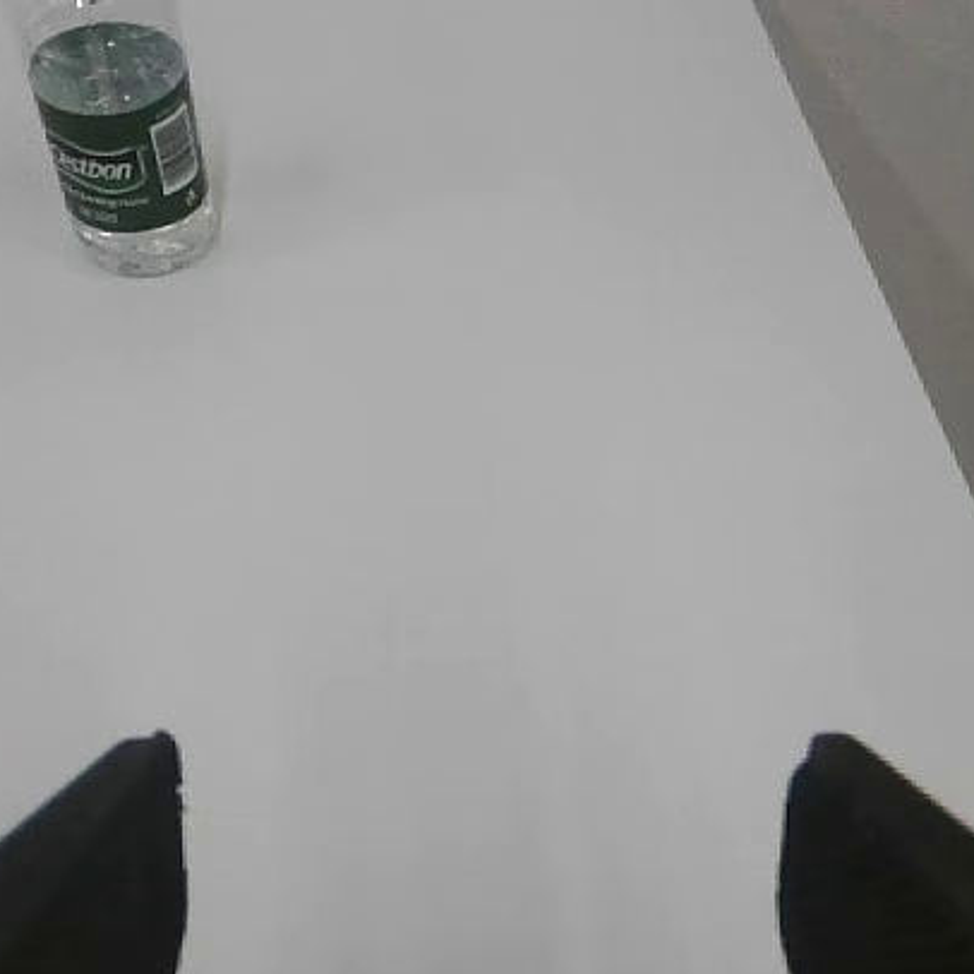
Input: In a straight line, how far is the bottle at <106, 65> from the fingertips?
Output: 37.3 cm
